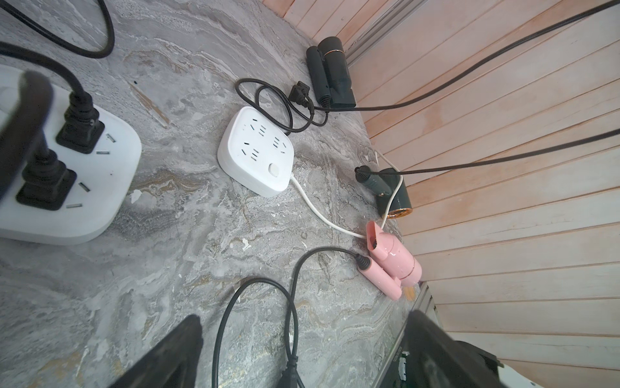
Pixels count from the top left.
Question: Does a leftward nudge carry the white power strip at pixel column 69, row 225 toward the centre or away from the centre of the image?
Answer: away from the centre

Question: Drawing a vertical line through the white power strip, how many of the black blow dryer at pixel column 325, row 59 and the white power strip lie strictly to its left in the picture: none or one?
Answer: none

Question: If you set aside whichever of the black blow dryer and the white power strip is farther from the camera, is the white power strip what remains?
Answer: yes

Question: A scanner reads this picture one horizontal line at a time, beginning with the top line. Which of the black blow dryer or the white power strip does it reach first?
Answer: the black blow dryer

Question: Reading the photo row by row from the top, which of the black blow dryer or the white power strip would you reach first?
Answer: the black blow dryer

